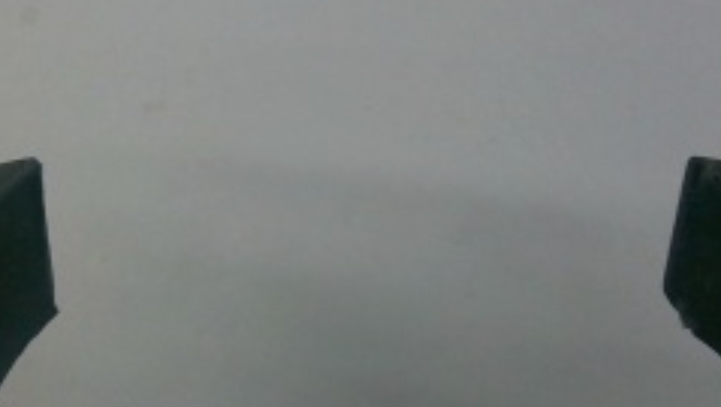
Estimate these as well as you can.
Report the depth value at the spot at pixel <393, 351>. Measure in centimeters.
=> 14.4 cm
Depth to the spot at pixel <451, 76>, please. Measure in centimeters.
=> 18.1 cm
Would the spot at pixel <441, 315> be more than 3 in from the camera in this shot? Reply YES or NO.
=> YES
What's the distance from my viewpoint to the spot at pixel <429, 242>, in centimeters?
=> 15.6 cm
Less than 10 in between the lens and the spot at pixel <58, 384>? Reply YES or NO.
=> YES
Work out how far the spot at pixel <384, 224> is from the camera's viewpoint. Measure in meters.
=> 0.158 m
